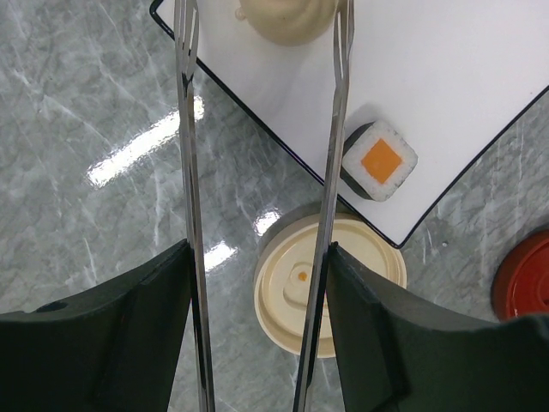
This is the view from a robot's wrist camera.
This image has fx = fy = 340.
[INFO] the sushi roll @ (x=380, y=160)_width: 4.3 cm
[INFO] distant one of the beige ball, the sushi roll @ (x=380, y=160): the sushi roll
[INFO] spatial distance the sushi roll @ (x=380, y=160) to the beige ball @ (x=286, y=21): 9.6 cm
